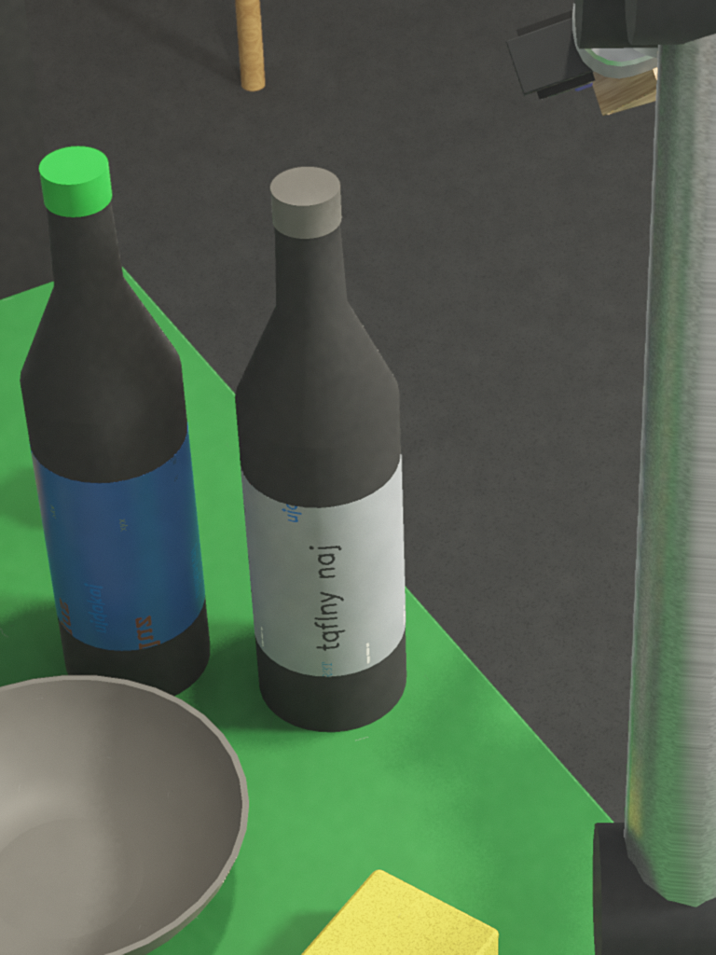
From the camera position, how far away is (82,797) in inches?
45.15

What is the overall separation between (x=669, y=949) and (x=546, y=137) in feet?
6.244

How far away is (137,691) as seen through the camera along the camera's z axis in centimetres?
114.2

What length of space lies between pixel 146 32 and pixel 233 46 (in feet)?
0.380

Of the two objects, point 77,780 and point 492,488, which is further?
point 492,488

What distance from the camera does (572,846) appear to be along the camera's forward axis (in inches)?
44.12

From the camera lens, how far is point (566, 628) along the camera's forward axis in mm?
2097

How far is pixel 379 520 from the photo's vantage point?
1105 mm

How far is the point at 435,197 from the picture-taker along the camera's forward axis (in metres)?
2.619

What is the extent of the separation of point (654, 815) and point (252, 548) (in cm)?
31.9

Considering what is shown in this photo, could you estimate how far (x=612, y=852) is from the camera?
89.7 cm

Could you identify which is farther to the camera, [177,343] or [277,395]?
[177,343]

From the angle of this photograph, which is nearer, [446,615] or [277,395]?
[277,395]

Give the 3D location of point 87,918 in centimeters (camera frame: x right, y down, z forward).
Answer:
(-12.5, 20.4, 109.2)

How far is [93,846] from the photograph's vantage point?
1125 mm

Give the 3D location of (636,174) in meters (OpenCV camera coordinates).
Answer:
(0.311, -0.338, 2.640)

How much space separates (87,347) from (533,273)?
4.847 ft

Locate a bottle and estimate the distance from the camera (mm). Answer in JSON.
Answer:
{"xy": [111, 452], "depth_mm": 1090}
